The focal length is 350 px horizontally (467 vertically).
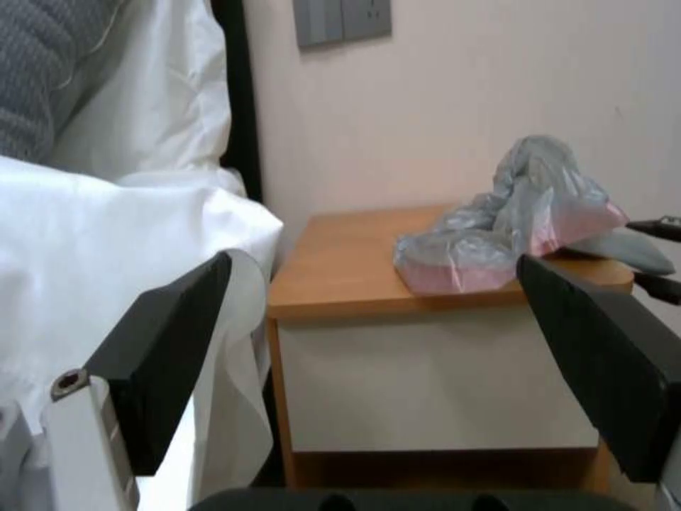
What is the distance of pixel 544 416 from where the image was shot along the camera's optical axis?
0.373 meters

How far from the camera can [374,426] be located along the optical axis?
394 millimetres

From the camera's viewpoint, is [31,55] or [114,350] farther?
[31,55]

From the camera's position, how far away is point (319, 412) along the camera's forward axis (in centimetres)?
39.8

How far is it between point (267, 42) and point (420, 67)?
273 mm

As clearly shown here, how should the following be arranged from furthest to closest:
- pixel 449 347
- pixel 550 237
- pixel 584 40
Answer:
pixel 584 40 > pixel 449 347 > pixel 550 237

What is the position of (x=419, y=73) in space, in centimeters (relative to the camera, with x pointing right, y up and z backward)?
(13.6, 23.9, -60.4)

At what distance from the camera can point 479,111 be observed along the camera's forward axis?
0.609m

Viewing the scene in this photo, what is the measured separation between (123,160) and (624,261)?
571 millimetres

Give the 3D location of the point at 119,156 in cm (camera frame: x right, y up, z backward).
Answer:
(-26.9, 9.0, -41.6)

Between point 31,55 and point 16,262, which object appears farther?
point 31,55

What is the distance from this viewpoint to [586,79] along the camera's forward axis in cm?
58.1

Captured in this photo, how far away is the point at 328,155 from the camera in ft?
2.136

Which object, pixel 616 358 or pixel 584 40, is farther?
pixel 584 40

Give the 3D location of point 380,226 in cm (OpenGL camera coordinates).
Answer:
(6.3, 3.5, -55.8)

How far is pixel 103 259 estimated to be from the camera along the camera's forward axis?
119 millimetres

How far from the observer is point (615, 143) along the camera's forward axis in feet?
1.966

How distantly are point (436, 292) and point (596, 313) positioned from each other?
0.231m

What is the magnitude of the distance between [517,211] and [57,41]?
45.6cm

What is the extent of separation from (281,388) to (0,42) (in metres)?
0.353

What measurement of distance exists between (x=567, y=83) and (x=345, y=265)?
469 mm

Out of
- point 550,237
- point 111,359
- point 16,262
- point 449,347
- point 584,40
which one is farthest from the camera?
point 584,40

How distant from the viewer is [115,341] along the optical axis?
78mm
